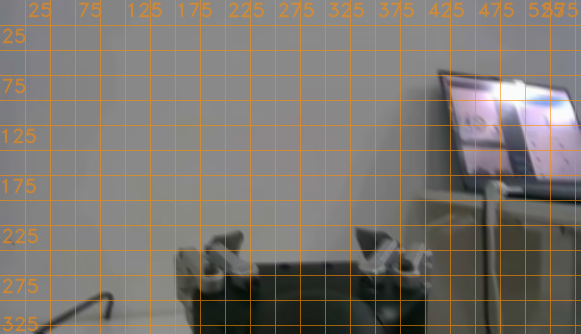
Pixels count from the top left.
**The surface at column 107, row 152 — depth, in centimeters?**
51.9 cm

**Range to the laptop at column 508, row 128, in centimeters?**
69.6 cm

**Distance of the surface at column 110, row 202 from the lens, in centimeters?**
52.5 cm

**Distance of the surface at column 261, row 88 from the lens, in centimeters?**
60.0 cm

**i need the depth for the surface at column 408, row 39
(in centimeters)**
71.1 cm

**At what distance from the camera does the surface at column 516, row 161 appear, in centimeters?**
67.4 cm

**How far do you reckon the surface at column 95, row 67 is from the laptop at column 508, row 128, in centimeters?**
86.3 cm

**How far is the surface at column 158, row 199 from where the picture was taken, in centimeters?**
54.8 cm

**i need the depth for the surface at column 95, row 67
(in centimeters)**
50.7 cm

